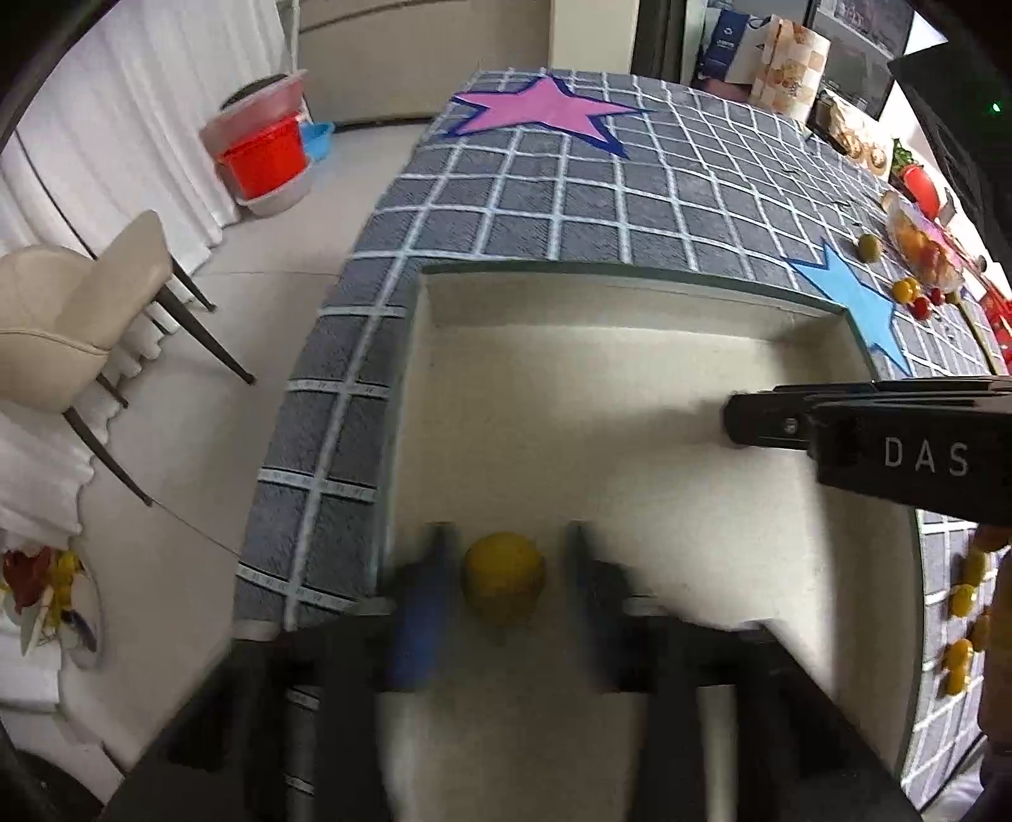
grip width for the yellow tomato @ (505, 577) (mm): 25
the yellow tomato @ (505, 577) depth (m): 0.11
